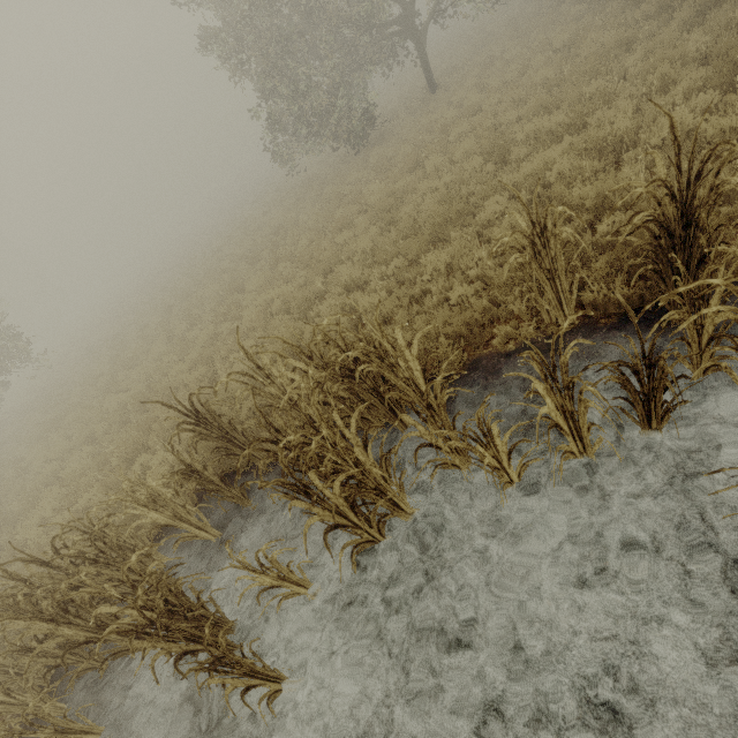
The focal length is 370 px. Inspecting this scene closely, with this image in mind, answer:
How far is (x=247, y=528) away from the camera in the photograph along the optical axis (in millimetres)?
5348

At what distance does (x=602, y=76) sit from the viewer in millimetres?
8148

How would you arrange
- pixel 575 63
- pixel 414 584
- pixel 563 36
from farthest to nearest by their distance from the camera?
pixel 563 36 > pixel 575 63 > pixel 414 584

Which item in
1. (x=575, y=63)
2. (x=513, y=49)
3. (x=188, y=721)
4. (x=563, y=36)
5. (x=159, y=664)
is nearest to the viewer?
(x=188, y=721)

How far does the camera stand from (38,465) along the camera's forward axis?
11.6m

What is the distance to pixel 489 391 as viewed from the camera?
4.59 metres

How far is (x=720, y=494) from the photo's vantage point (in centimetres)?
286

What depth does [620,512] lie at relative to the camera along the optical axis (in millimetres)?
3115

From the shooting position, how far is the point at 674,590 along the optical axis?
266 centimetres

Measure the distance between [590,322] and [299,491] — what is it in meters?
3.82

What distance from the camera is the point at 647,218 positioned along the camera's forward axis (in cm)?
314

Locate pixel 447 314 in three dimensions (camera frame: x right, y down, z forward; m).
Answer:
(1.12, -0.78, 5.25)

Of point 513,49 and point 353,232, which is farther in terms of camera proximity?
point 513,49

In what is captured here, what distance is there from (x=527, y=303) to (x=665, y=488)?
8.38 feet

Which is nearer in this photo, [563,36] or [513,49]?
[563,36]

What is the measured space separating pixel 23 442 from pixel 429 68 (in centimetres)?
2406

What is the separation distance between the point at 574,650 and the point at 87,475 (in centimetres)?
1078

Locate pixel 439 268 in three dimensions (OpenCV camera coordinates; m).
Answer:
(1.23, -1.75, 6.40)

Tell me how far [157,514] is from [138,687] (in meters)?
2.04

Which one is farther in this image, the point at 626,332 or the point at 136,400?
the point at 136,400

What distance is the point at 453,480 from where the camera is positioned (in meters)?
4.12

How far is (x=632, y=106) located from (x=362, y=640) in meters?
9.13
